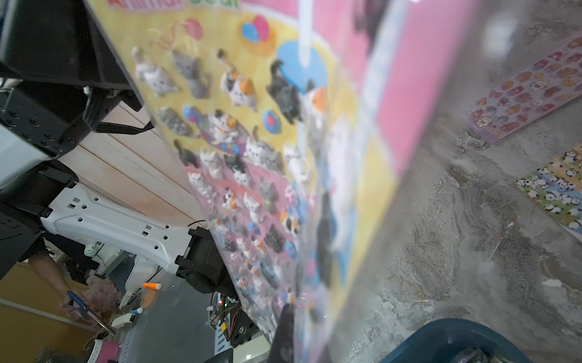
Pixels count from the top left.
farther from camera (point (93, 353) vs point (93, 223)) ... point (93, 353)
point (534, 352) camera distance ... 0.212 meters
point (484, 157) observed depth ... 0.327 meters
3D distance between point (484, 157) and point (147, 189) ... 0.792 meters
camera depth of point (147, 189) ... 0.746 meters
